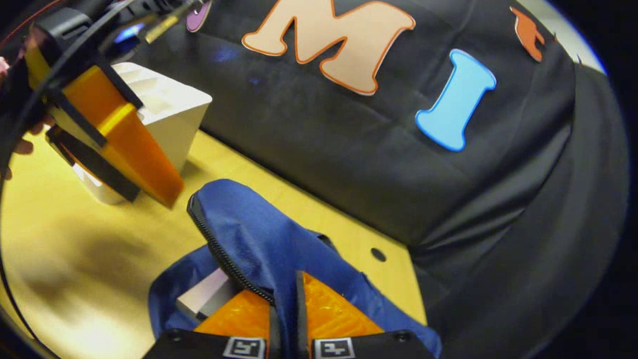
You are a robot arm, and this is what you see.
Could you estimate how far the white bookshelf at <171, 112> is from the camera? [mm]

Around 275 mm.

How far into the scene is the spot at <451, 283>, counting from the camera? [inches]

Depth: 25.9 in.

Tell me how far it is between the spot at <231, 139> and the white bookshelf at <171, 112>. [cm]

Best guess: 34.2 cm.

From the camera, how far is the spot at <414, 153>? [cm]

I'd say 54.7 cm.

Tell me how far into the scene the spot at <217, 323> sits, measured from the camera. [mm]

70 mm from the camera.

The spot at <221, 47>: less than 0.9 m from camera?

yes

